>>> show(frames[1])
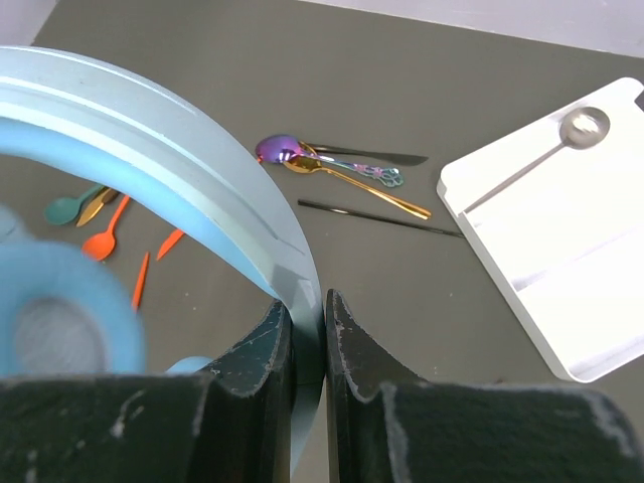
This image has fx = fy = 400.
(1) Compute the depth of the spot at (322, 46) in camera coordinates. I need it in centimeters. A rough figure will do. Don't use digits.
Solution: fifty-eight centimetres
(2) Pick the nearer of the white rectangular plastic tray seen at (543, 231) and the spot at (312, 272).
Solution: the spot at (312, 272)
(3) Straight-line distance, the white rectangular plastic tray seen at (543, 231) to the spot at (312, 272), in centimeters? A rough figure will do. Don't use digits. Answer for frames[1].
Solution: forty-two centimetres
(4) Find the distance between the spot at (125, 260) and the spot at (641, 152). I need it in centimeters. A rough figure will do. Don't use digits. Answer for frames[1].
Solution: sixty-six centimetres
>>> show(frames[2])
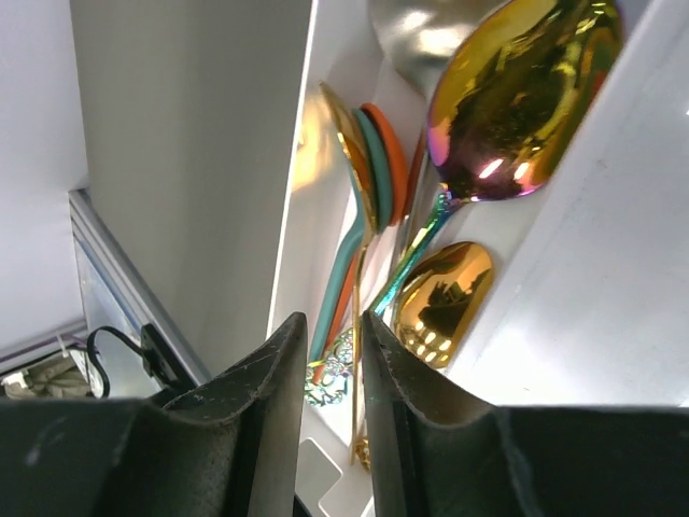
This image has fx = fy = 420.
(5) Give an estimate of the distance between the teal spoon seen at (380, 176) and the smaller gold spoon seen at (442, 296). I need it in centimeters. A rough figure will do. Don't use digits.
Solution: five centimetres
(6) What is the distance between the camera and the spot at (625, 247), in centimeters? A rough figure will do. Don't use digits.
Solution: eleven centimetres
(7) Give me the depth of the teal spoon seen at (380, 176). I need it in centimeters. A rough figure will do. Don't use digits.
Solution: thirteen centimetres
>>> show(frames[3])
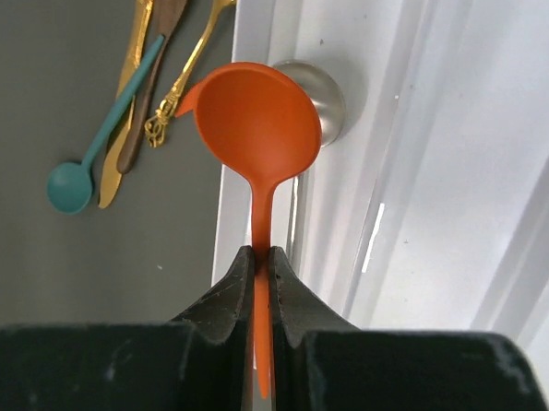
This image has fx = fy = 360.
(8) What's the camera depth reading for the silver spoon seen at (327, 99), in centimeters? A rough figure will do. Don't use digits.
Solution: seventeen centimetres
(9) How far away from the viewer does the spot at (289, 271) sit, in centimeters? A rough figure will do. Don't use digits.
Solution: eleven centimetres
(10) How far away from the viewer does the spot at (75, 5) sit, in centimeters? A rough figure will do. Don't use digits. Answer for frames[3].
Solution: twenty-five centimetres
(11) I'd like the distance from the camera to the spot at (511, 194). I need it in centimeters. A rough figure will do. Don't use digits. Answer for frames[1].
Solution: forty-seven centimetres
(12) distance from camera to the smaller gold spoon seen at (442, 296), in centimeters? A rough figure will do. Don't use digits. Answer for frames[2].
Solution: sixteen centimetres
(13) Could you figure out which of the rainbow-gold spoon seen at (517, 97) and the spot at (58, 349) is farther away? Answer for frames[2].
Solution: the spot at (58, 349)
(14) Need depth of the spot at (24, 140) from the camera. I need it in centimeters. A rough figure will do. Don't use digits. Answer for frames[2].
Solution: forty-five centimetres
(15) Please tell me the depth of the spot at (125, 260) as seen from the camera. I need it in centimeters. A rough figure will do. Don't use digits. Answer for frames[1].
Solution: fifty-two centimetres
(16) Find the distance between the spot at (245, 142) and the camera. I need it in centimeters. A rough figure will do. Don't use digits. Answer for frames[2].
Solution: twenty-three centimetres
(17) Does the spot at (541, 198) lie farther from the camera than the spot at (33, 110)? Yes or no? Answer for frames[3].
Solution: no
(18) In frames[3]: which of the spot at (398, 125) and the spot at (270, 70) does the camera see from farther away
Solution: the spot at (398, 125)
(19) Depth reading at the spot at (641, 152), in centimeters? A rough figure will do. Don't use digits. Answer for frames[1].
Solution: forty-seven centimetres
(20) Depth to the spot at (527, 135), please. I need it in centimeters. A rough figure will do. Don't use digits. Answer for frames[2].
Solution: ten centimetres
